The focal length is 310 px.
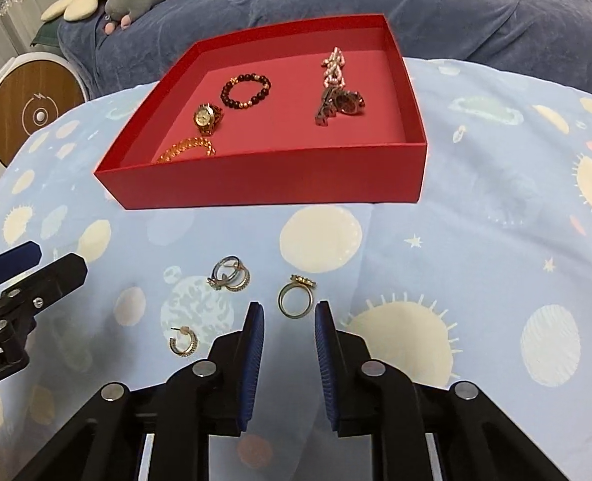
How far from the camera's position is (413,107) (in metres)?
0.175

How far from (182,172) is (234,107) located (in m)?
0.135

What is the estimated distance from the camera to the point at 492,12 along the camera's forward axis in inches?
18.18

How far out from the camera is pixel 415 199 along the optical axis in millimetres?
185

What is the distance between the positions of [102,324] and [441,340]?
0.221 metres

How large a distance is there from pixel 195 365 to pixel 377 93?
27.0 cm

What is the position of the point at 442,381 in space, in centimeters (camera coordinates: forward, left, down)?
(13.0, -7.3, 7.1)

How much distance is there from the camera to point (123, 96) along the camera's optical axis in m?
0.403

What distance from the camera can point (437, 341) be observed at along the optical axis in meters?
0.142

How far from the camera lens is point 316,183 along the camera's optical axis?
18.6cm

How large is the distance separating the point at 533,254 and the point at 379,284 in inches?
4.08

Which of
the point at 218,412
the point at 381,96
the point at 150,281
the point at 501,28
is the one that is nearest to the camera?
the point at 218,412

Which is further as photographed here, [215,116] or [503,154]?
[215,116]

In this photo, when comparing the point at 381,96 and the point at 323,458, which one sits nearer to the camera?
the point at 323,458

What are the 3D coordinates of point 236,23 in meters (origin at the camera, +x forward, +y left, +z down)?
(0.682, 0.160, -0.599)

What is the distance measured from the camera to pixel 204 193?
0.208 meters

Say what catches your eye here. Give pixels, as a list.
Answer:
- gold ring [297, 298]

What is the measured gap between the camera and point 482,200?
0.178 m
